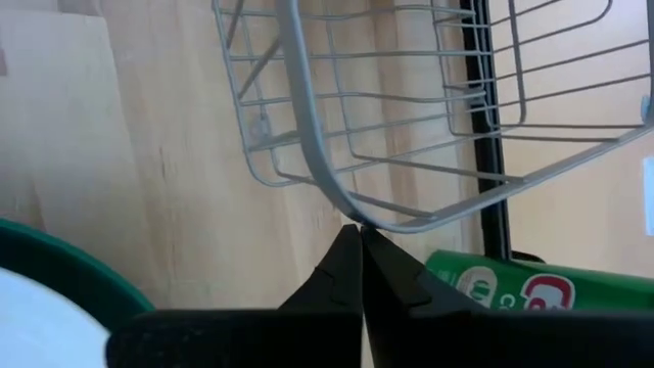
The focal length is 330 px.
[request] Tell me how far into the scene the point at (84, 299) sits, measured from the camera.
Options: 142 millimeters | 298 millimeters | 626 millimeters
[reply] 142 millimeters
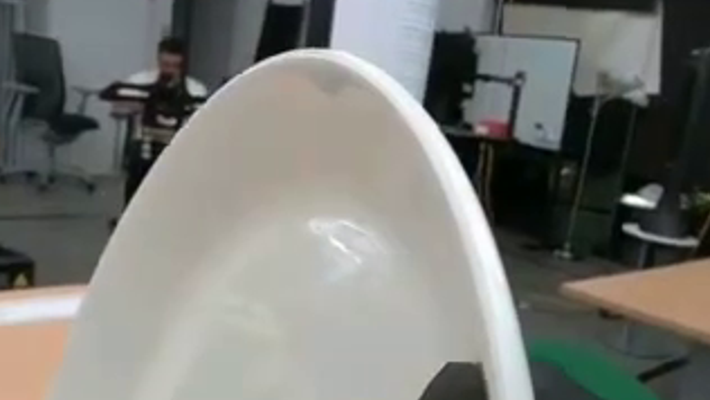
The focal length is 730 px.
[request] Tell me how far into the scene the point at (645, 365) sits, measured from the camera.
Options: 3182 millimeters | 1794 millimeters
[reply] 3182 millimeters
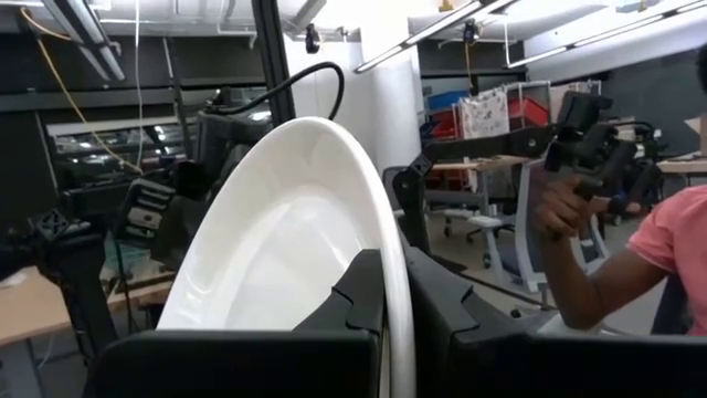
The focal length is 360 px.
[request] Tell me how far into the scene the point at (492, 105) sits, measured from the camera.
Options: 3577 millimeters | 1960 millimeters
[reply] 3577 millimeters
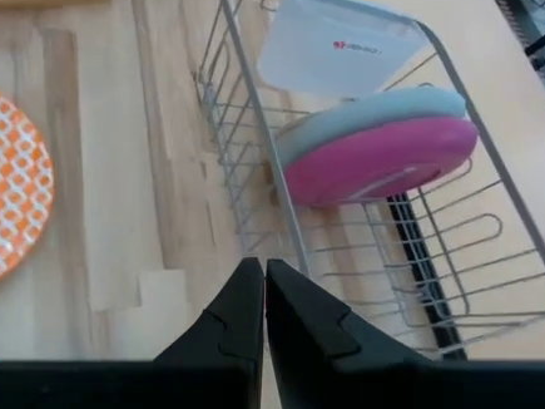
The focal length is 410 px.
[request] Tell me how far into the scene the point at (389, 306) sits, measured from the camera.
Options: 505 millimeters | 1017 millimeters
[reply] 505 millimeters
